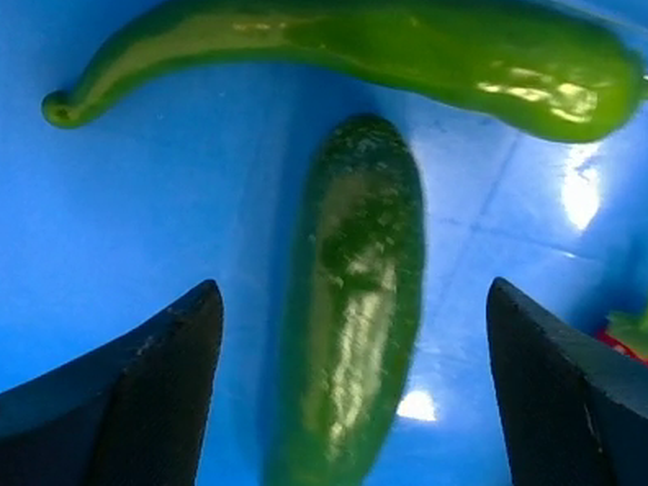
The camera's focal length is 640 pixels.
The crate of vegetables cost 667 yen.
Q: Judging by depth only, is the straight green pod @ (347, 311) nearer to the viewer than the curved green pepper @ (372, 40)? True or false?
A: false
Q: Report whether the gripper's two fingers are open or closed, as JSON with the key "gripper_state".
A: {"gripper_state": "open"}
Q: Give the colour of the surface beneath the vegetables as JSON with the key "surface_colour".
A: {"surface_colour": "blue"}
Q: Estimate the distance from the camera to point (71, 336). (in cm) Roughly is fine. Don't use digits.
A: twenty-four centimetres
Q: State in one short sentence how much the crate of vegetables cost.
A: The crate of vegetables cost 667 yen.
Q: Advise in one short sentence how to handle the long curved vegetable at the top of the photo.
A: Grip it gently around its thicker part so the smooth skin isn't bruised.
